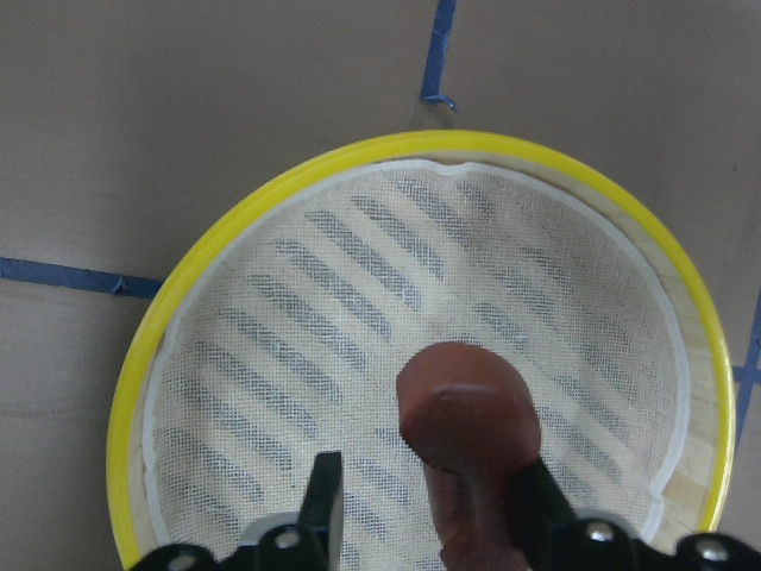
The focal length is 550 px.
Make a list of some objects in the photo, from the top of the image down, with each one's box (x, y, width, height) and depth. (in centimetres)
blue tape: [420, 0, 38, 111]; 29.2 cm
white mesh cloth: [143, 161, 545, 410]; 20.5 cm
blue tape: [0, 257, 162, 42]; 26.1 cm

